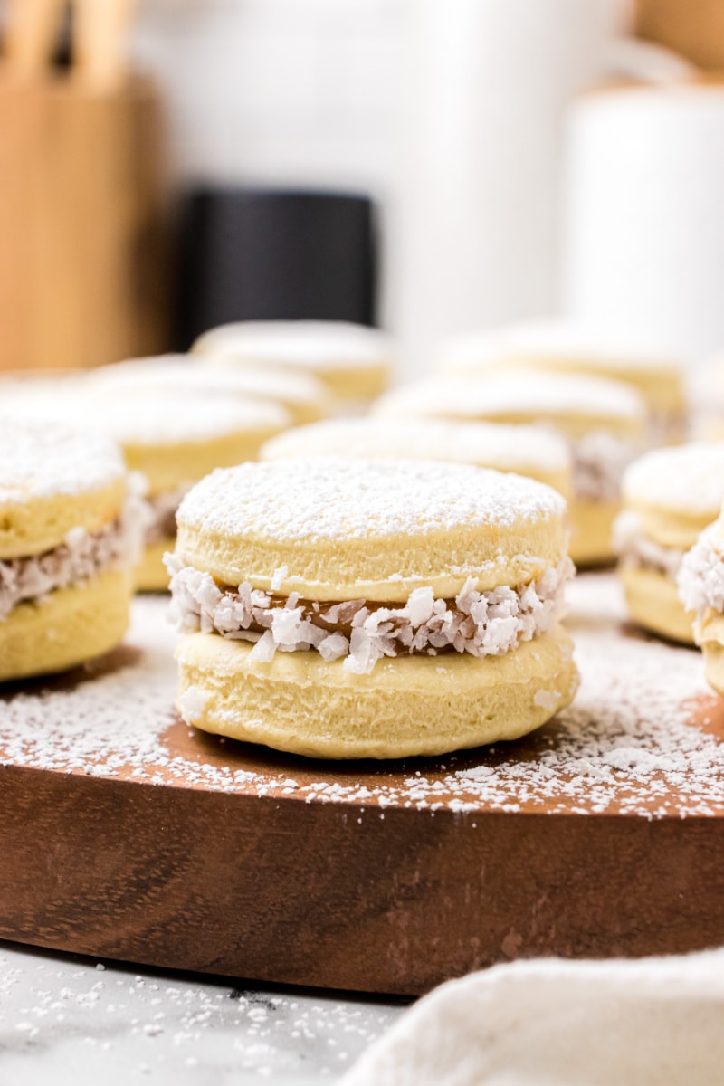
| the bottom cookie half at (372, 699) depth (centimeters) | 27 |
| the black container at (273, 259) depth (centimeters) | 72 |
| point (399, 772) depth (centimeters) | 27 |
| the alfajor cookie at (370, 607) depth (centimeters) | 27 |
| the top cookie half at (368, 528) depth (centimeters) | 27 |
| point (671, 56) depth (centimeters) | 67 |
